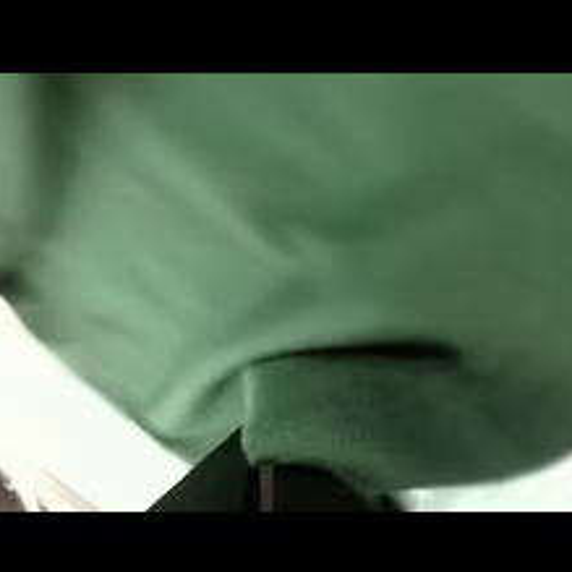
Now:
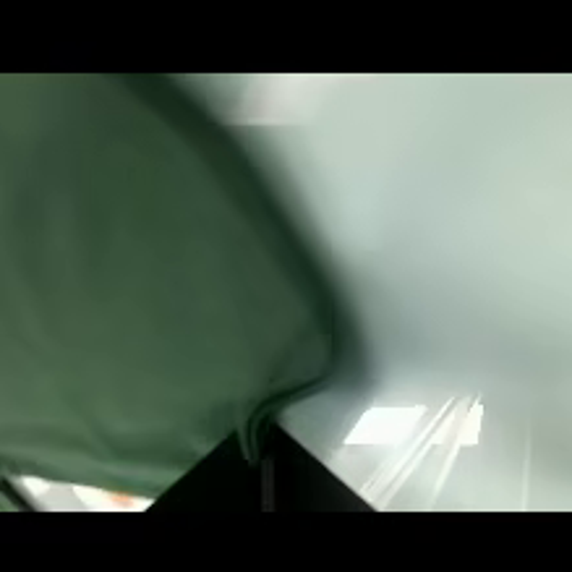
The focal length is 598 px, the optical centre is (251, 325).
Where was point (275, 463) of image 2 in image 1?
on the gripper
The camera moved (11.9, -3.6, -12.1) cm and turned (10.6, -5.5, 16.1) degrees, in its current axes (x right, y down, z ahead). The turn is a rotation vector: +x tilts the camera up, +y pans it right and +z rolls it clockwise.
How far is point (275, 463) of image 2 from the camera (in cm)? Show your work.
Same point in image 1: it moves with the camera, so can't triangulate
Depth by eye ≈ 16.2 cm
